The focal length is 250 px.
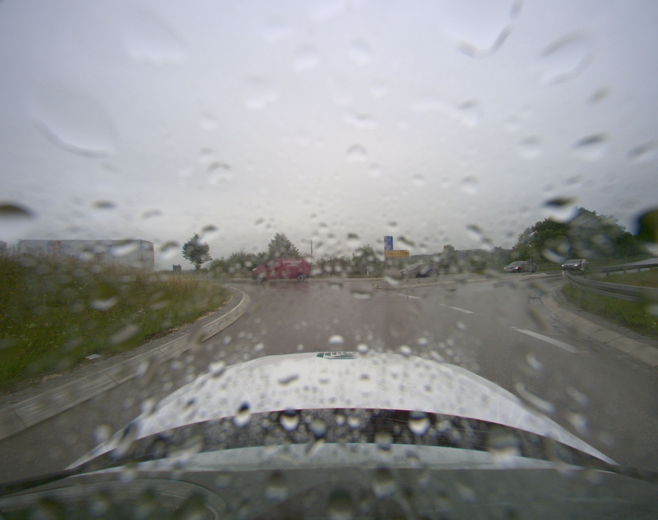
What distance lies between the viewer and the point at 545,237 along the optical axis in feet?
200

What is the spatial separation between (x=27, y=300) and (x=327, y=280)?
725 inches

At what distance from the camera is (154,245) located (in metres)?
21.8

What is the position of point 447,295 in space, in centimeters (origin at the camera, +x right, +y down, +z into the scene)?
(482, 155, 1039)

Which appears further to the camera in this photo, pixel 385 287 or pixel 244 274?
pixel 244 274

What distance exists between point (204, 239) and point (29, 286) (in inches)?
1249

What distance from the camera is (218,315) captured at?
6.30 m

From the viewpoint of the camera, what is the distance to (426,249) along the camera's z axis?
1564 centimetres

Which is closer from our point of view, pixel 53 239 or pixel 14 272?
pixel 14 272

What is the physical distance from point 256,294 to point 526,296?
11.4 m

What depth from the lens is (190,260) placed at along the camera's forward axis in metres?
34.6

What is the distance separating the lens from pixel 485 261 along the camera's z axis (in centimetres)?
4200

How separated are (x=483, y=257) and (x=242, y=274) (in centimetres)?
3860

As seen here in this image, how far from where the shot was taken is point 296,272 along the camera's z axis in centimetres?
2010

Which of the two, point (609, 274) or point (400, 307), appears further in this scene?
point (609, 274)

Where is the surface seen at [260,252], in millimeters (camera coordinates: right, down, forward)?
(-11072, -920, 37114)

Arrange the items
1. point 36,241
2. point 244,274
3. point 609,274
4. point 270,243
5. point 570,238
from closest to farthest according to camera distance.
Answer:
point 609,274 < point 36,241 < point 244,274 < point 270,243 < point 570,238

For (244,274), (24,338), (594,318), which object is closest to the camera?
(24,338)

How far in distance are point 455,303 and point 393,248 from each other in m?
7.68

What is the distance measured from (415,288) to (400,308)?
8533mm

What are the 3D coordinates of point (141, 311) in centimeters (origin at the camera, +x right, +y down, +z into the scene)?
(-437, 120, 560)

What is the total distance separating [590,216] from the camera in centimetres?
6262

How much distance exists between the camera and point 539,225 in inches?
2670
